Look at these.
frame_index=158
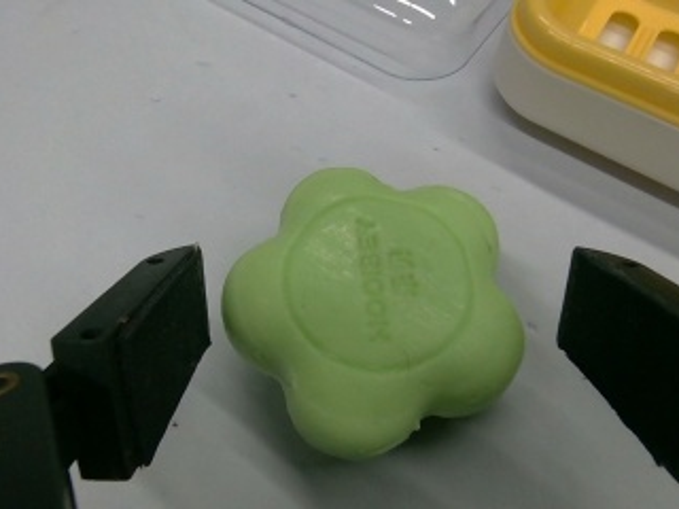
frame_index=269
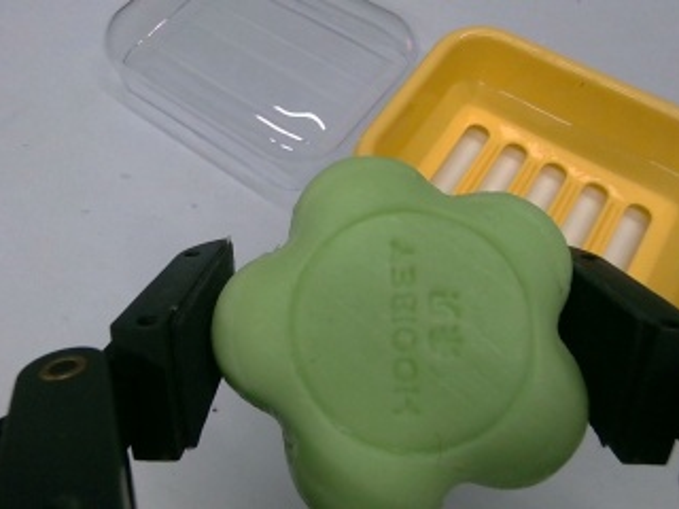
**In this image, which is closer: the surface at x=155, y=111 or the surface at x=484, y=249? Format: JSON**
{"answer": "surface at x=484, y=249"}

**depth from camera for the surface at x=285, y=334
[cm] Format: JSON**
{"answer_cm": 6.7}

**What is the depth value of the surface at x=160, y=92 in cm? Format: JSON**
{"answer_cm": 22.2}

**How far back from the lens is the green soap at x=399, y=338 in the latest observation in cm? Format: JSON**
{"answer_cm": 6.5}

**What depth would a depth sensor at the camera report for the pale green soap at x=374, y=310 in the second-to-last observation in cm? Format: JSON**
{"answer_cm": 9.1}

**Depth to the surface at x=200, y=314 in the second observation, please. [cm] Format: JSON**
{"answer_cm": 7.7}

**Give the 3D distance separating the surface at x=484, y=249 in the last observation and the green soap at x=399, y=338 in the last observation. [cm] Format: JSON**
{"answer_cm": 1.8}

